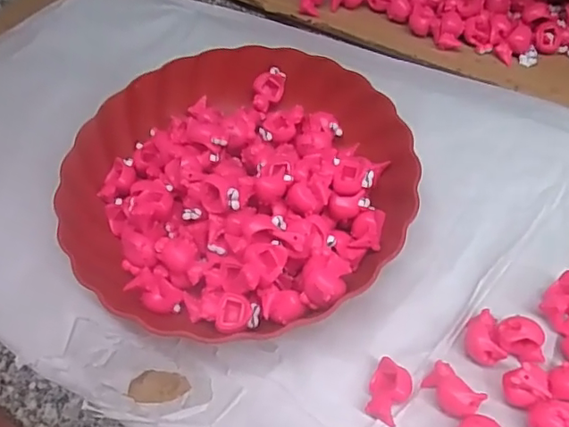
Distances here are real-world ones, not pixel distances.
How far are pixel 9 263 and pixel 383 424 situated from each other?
0.28m

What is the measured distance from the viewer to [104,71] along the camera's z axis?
49.4 cm

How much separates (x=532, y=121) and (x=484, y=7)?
0.406ft

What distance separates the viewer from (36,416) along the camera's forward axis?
13.69 inches

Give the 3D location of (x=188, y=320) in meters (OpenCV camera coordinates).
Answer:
(-0.063, 0.069, 0.358)

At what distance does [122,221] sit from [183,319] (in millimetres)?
89

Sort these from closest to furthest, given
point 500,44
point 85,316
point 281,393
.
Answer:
point 281,393 < point 85,316 < point 500,44

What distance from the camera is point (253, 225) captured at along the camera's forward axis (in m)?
0.34

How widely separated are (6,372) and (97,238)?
4.15 inches

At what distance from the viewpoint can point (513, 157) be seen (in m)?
0.42

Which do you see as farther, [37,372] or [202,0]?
[202,0]

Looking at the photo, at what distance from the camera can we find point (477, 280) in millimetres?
364

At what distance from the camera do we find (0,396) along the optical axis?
355 mm

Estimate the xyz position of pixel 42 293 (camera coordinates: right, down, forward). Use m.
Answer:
(-0.167, 0.055, 0.380)

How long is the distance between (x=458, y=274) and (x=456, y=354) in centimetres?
5.5

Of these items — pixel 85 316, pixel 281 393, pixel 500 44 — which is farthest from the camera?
pixel 500 44

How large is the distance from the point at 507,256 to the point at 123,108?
30.4 centimetres

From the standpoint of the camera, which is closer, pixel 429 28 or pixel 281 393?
pixel 281 393

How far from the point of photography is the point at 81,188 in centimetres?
39.3

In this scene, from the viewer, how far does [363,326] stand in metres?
0.35

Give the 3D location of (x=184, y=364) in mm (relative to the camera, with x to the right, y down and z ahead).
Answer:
(-64, 97, 353)

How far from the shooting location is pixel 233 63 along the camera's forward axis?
0.46 meters
